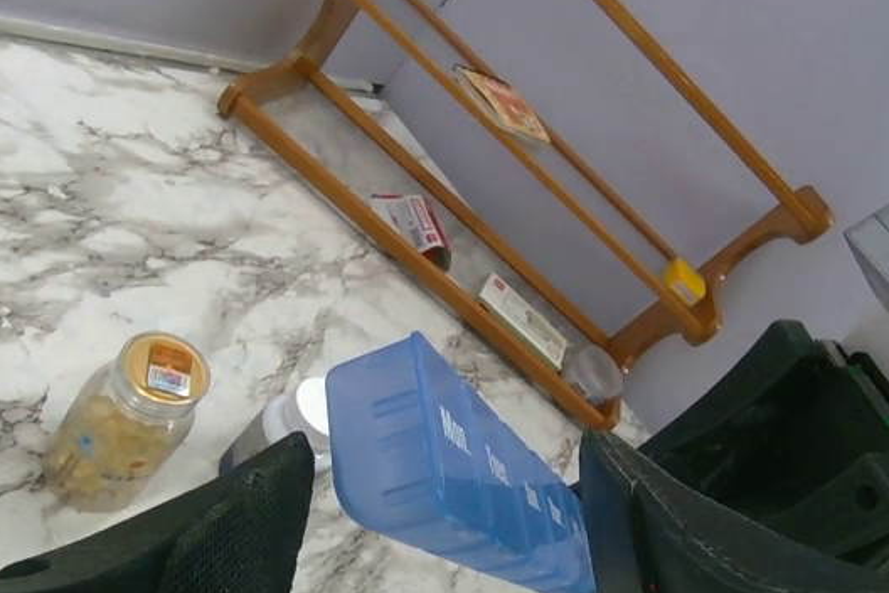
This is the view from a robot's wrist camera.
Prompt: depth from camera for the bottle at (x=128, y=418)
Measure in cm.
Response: about 28.3 centimetres

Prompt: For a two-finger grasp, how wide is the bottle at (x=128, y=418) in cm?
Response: about 4.8 centimetres

